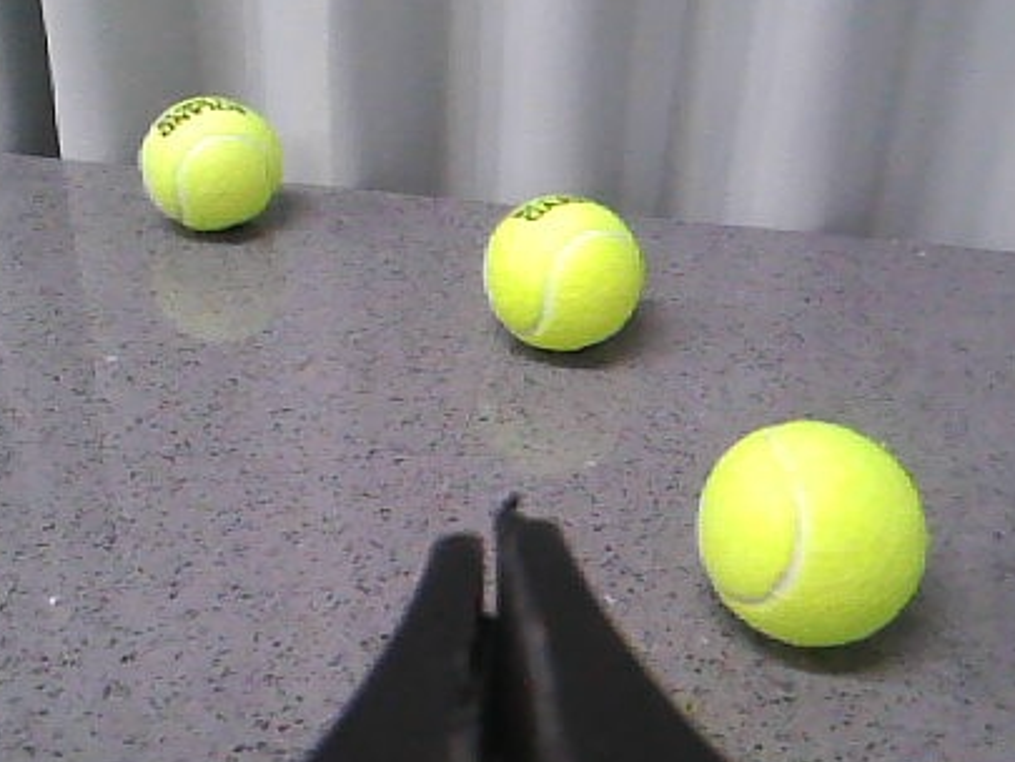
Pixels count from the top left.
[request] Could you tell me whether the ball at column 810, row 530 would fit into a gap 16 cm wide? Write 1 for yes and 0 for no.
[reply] 1
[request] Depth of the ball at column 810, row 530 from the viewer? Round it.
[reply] 35 cm.
